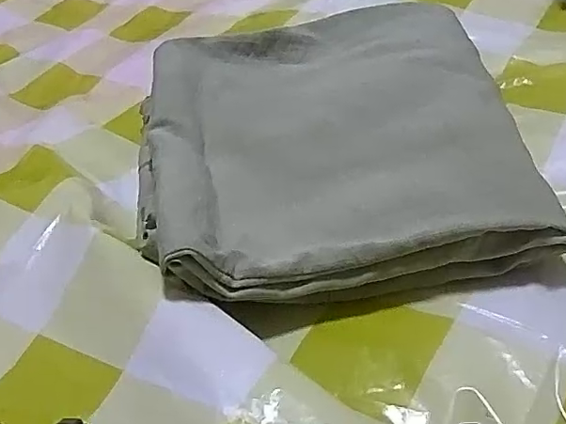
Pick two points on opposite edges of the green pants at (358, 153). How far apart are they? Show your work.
Actual size: about 19.8 cm
Endpoints: (138, 190), (516, 127)
Apparent size = sqrt((516 - 138)^2 + (190 - 127)^2) = 383 px
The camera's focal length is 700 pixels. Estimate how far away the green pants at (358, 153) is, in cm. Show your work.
Distance = focal length * actual size / apparent size = 700 * 19.8 / 383 = 36.2 cm
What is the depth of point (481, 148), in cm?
33.5
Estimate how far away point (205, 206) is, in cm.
33.3
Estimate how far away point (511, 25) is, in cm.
46.9
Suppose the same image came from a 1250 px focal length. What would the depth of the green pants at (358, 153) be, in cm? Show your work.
Distance = focal length * actual size / apparent size = 1250 * 19.8 / 383 = 64.6 cm
